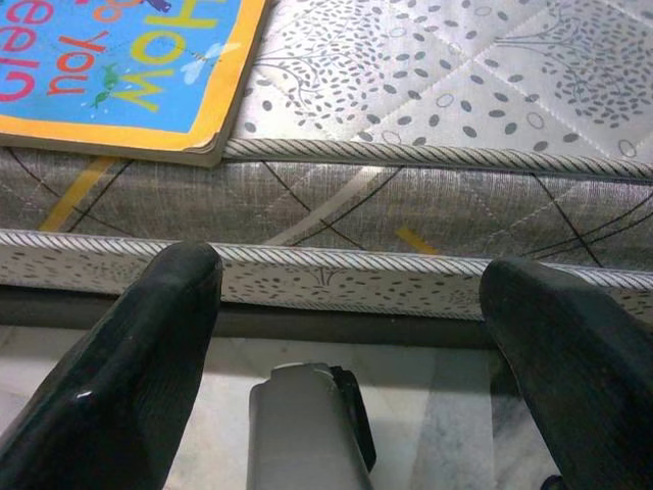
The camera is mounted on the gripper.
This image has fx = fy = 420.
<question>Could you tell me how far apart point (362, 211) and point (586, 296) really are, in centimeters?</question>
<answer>Approx. 16.0 centimeters.</answer>
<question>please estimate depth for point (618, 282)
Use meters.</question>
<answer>Approx. 0.246 meters.</answer>
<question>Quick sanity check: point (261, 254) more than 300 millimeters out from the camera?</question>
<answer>No.</answer>
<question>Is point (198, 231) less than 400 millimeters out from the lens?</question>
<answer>Yes.</answer>
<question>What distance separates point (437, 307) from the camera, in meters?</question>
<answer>Approx. 0.324 meters.</answer>
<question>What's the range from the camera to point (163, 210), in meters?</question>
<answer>Approx. 0.236 meters.</answer>
